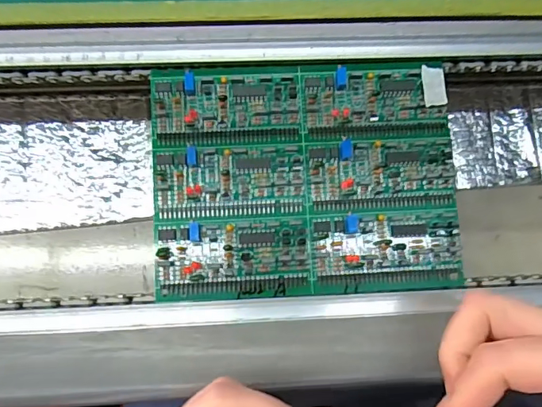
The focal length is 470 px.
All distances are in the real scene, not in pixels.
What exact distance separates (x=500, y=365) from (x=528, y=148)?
0.247 metres

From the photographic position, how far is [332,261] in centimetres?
25.5

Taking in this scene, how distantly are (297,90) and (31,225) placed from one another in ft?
0.726

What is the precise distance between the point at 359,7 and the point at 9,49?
19.1 cm

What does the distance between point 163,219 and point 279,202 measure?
0.207 feet

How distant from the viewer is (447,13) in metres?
0.256

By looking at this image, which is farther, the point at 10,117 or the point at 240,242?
the point at 10,117

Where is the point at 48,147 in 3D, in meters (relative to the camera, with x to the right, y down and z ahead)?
(-0.166, -0.042, 0.350)

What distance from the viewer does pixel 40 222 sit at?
1.128 feet

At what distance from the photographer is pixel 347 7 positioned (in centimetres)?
25.4

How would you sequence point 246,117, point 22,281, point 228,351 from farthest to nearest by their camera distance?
point 22,281, point 246,117, point 228,351

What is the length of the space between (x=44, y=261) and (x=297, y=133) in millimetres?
218

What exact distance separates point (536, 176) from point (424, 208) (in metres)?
0.161

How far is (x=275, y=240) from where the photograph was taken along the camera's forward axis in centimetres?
25.3

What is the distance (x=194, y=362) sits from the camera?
0.232 m

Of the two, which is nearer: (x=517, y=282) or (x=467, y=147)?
(x=517, y=282)

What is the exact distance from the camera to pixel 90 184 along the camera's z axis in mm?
347

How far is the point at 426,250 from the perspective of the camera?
25.7 cm

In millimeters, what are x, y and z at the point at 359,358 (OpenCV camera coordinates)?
(45, 79, 238)

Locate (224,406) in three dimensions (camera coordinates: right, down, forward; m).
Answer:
(-0.017, 0.075, 0.175)

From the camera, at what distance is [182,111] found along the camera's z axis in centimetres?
26.1

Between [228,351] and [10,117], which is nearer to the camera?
[228,351]

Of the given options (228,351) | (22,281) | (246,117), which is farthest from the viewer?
(22,281)
